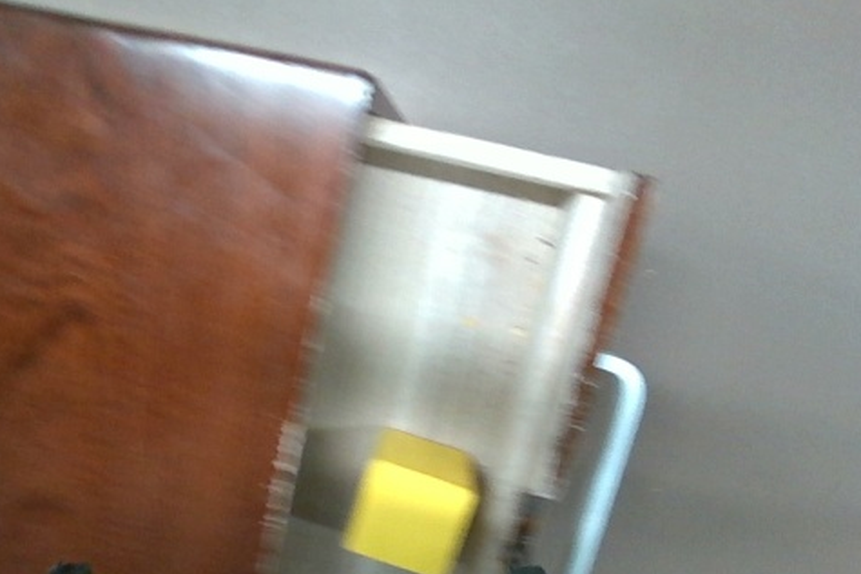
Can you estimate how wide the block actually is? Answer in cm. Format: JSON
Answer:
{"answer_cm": 5.4}
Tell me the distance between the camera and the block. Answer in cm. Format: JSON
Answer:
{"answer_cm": 32.4}
